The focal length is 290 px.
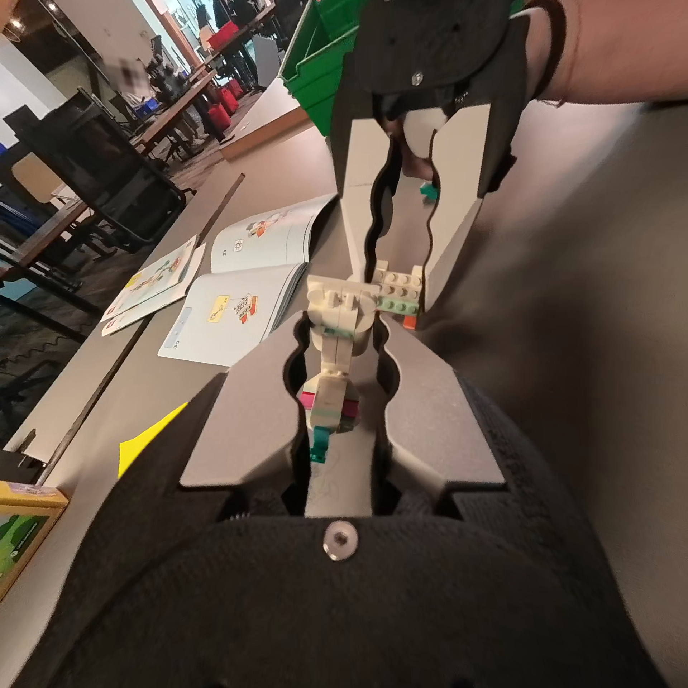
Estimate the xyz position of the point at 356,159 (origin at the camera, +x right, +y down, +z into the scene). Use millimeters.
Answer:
(7, -106, 166)

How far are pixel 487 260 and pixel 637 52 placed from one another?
6.13 inches

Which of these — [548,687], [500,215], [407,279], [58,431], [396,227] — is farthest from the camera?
[58,431]

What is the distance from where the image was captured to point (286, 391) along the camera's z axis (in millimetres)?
87

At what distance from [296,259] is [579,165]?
0.25 meters

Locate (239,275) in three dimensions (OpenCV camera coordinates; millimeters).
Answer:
(-122, -80, 337)

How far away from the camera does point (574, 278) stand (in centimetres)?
17.0

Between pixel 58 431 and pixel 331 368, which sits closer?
pixel 331 368

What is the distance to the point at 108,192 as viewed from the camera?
1.63m

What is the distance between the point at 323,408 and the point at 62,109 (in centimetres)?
219.4

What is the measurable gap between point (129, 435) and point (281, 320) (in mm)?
190

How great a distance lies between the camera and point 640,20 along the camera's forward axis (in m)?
0.18

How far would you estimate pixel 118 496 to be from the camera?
60 millimetres

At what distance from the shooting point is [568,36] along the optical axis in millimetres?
184

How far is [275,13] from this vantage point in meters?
3.27

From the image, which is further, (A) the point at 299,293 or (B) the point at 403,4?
(A) the point at 299,293

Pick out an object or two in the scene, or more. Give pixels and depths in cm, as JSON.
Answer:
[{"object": "open instruction booklet", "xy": [238, 309], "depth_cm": 30.7}, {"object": "green bin", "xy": [320, 63], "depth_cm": 37.9}]

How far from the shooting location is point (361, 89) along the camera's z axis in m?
0.16
